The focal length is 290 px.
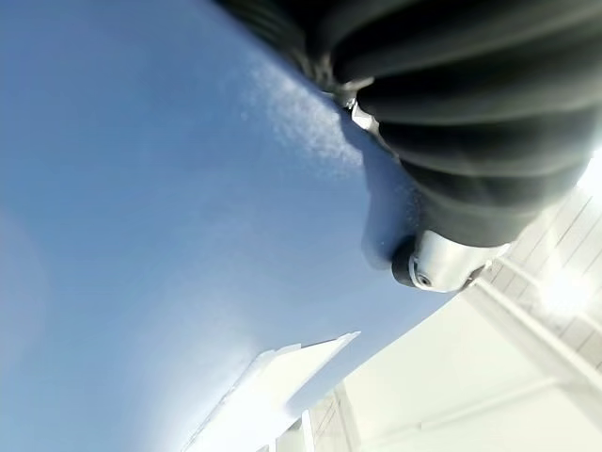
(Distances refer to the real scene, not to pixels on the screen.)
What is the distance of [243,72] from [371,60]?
23 mm

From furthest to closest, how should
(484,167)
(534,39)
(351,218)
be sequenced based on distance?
(351,218) > (484,167) > (534,39)

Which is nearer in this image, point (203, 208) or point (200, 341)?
point (203, 208)

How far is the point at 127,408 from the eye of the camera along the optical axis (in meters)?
0.102

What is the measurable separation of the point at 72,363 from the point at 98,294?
2.5 centimetres

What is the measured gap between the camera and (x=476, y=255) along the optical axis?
9.3 centimetres

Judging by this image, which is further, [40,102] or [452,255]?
[452,255]

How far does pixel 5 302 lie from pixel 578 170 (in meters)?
0.123

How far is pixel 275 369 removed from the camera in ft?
0.458

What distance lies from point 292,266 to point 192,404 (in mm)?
77

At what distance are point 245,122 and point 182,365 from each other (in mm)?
84

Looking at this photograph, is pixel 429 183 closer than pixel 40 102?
No

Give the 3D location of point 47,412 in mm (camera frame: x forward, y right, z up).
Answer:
(85, -75, -49)

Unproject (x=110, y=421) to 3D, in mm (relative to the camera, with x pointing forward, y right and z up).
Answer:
(102, -68, -61)

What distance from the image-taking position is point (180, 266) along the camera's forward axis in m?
0.075

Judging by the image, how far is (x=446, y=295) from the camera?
6.83 inches

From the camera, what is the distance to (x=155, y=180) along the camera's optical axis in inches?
2.36

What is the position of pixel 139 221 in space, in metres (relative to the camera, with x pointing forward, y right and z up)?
(0.064, -0.036, 0.005)

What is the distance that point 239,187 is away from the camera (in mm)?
69

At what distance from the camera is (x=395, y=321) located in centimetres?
17.4

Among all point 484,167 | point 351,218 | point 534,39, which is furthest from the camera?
point 351,218

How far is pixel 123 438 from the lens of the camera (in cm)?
11.3

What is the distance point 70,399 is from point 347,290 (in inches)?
3.83
